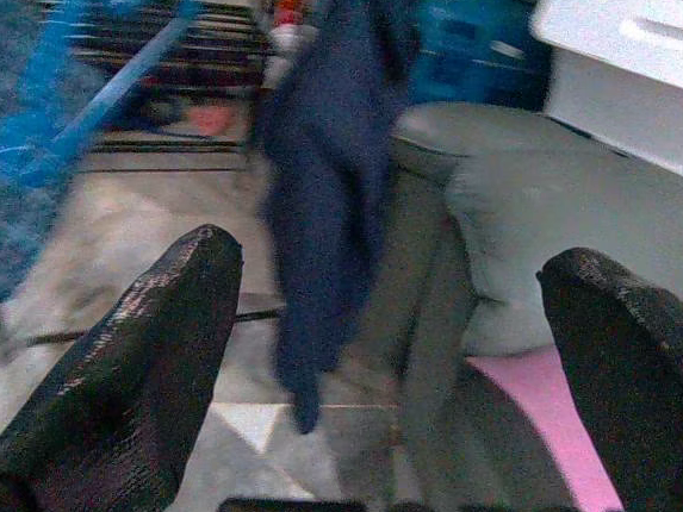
The estimated depth of pixel (546, 273) from the camera is 104 millimeters.
Comparing pixel (203, 498) and pixel (657, 317), the more distant object is pixel (203, 498).
Of pixel (250, 432) and pixel (678, 445), the camera is closer to pixel (678, 445).
The picture puts pixel (211, 487) at a depth of 756 millimeters.
